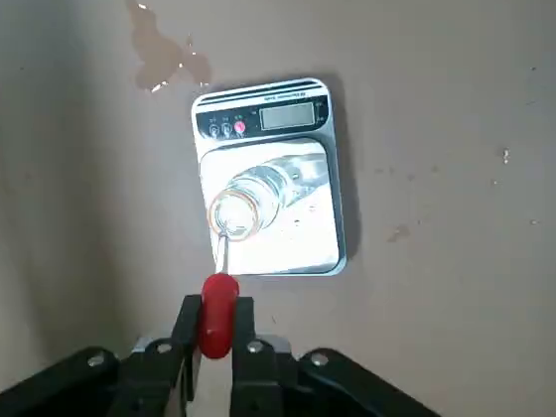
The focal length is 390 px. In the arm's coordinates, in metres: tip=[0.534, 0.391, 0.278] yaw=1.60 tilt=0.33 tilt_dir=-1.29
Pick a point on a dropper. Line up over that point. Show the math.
Dropper: at (217, 323)
Going straight down, the gripper lands at: (310, 189)
Gap right in the image ≈ 0.006 m (measured parallel to the ground, though from here the point appears left of the landing spot)
Gap up in the image ≈ 0.008 m (measured parallel to the ground, though from here the point appears below the landing spot)
Image right, in the arm's axes = (cos(yaw), sin(yaw)) = (cos(1.60), sin(1.60)) = (-0.029, 1.000)
Image up, in the arm's axes = (-sin(yaw), cos(yaw)) = (-1.000, -0.029)
Move = gap right × image right + gap up × image up = 0.006 × (-0.029, 1.000) + 0.008 × (-1.000, -0.029) = (-0.008, 0.006) m
New position = tip + move = (0.534, 0.391) + (-0.008, 0.006) = (0.526, 0.397) m
Length of the move = √((-0.008)² + 0.006²) = 0.010 m
Lined up before the move (within 0.02 m)? 0.010 < 0.02, so yes
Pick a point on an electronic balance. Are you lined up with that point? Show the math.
Electronic balance: at (305, 248)
Going straight down, the gripper lands at: (310, 189)
Gap right in the image ≈ -0.003 m
Gap up in the image ≈ -0.063 m
Image right, in the arm's axes = (cos(yaw), sin(yaw)) = (cos(1.60), sin(1.60)) = (-0.029, 1.000)
Image up, in the arm's axes = (-sin(yaw), cos(yaw)) = (-1.000, -0.029)
Move = gap right × image right + gap up × image up = -0.003 × (-0.029, 1.000) + (-0.063) × (-1.000, -0.029) = (0.063, -0.001) m
New position = tip + move = (0.534, 0.391) + (0.063, -0.001) = (0.597, 0.390) m
Length of the move = √(0.063² + (-0.001)²) = 0.063 m
Lined up (within 0.02 m)? 0.063 ≥ 0.02, so no
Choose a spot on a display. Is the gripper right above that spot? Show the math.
Display: at (287, 117)
Going straight down, the gripper lands at: (310, 189)
Gap right in the image ≈ -0.026 m
Gap up in the image ≈ 0.071 m
Image right, in the arm's axes = (cos(yaw), sin(yaw)) = (cos(1.60), sin(1.60)) = (-0.029, 1.000)
Image up, in the arm's axes = (-sin(yaw), cos(yaw)) = (-1.000, -0.029)
Move = gap right × image right + gap up × image up = -0.026 × (-0.029, 1.000) + 0.071 × (-1.000, -0.029) = (-0.070, -0.028) m
New position = tip + move = (0.534, 0.391) + (-0.070, -0.028) = (0.464, 0.363) m
Length of the move = √((-0.070)² + (-0.028)²) = 0.075 m
Lined up (within 0.02 m)? 0.075 ≥ 0.02, so no
